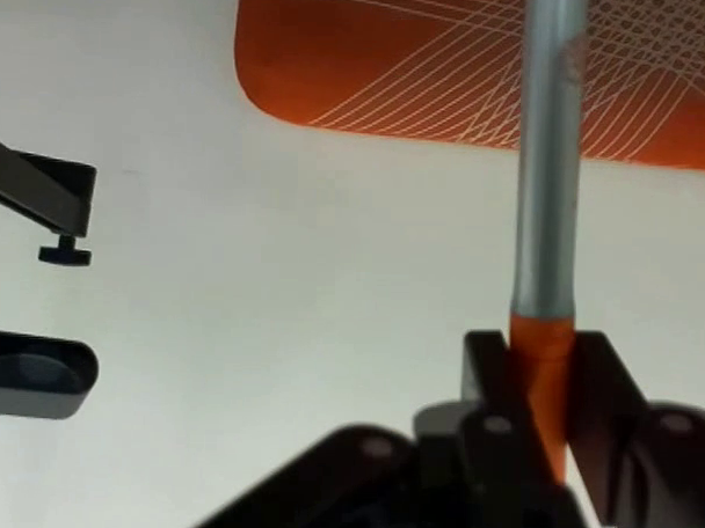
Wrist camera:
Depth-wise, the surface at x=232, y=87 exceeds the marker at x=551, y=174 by 0.887 m.
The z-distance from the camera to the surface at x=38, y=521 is 1.002 m.
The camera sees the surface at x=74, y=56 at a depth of 1.055 m.
